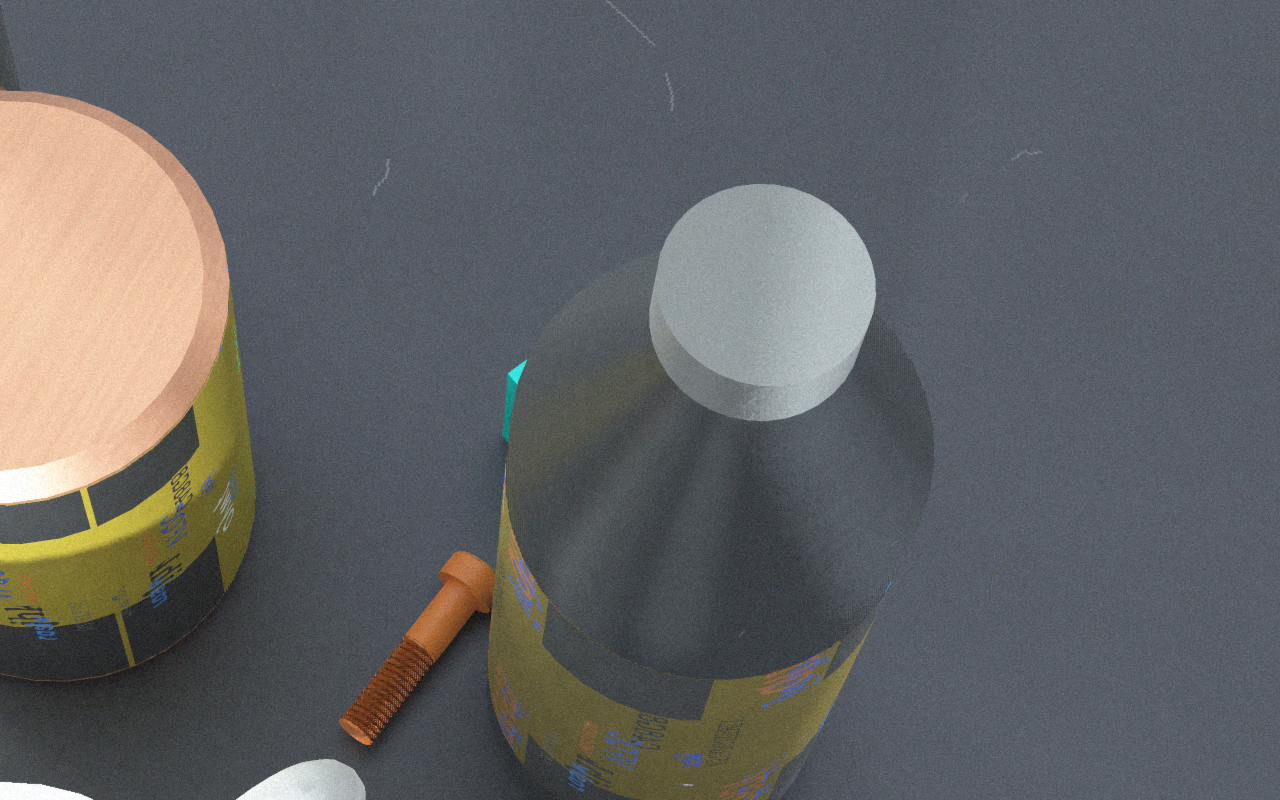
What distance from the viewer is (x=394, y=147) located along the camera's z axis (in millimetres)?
638

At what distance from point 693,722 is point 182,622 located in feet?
0.414

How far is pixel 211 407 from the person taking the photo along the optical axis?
20.27 inches

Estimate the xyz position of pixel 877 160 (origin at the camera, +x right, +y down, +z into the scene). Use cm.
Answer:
(5.0, -5.0, 64.5)

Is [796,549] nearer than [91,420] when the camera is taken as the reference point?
Yes

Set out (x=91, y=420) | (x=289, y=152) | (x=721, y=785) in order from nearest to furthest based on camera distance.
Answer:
(x=91, y=420) → (x=721, y=785) → (x=289, y=152)

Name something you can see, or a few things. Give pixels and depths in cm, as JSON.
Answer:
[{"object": "bolt", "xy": [422, 644], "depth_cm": 58.9}]

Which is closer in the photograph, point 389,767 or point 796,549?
point 796,549

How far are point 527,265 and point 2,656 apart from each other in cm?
13.4

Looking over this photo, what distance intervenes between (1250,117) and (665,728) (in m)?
0.226

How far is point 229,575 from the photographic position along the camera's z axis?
0.591 meters

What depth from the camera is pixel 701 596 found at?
454mm

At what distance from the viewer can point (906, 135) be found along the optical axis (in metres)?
0.648

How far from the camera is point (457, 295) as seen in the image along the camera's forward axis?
62.7cm

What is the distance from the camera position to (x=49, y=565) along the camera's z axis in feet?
1.717

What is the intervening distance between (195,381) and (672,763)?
0.105m

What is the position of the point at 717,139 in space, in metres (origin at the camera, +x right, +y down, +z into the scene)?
(0.016, -0.055, 0.644)

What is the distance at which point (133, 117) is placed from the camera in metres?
0.636
